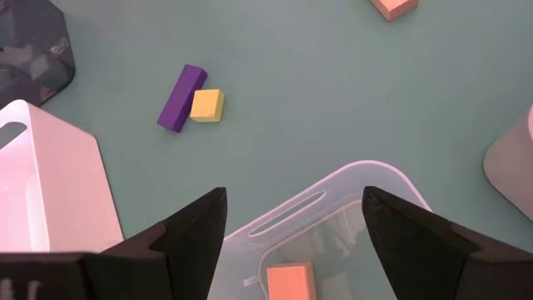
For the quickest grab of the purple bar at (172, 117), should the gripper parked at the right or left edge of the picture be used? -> Left.
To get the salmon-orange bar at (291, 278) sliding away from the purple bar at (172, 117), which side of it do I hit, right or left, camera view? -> Left.
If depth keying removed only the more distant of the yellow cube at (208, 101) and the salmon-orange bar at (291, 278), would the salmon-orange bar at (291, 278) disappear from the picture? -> No.
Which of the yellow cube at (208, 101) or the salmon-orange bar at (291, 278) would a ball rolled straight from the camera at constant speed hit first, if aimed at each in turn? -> The salmon-orange bar.
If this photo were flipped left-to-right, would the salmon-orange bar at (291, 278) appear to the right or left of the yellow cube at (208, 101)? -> Left.
